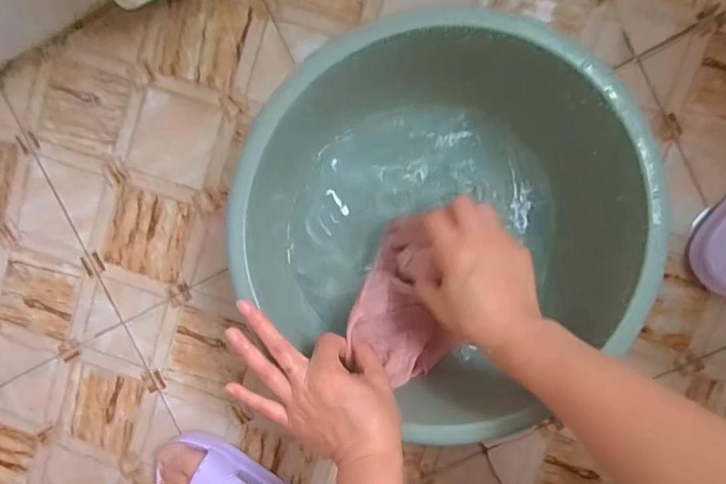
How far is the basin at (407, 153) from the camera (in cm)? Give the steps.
Endpoints: (227, 225), (667, 225)
Physical size ≈ 40.3 cm
Size in pixels = 667 − 227 = 440 px
Focal length ≈ 500 px
Distance from the camera = focal length × physical size / size in pixels = 500 × 40.3 / 440 = 45.8 cm
